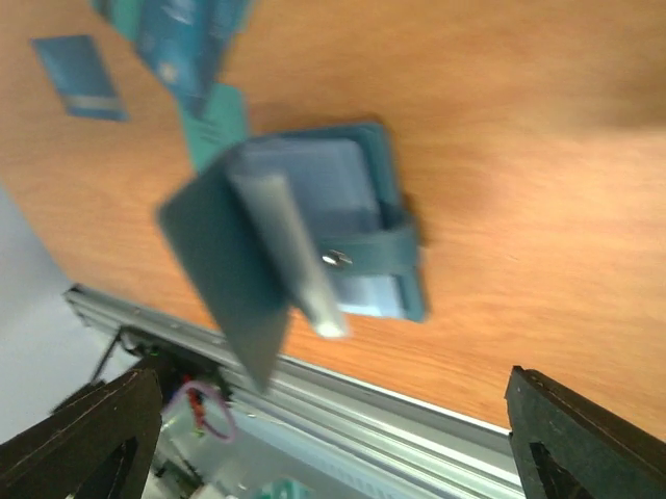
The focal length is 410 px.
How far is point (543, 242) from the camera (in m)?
0.150
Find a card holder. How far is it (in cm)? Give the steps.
Pixel: (297, 217)
Edge pixels: (196, 288), (402, 201)
Apparent size = √((402 - 196)² + (288 - 201)²) = 224 px
Actual size ≈ 8.9 cm
Depth = focal length · actual size / apparent size = 410 · 8.9 / 224 = 16.3 cm
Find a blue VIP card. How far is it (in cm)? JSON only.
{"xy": [73, 62], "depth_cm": 26.9}
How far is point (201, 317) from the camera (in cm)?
39.0
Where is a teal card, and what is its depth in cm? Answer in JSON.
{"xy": [221, 127], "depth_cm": 21.8}
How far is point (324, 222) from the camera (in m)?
0.188
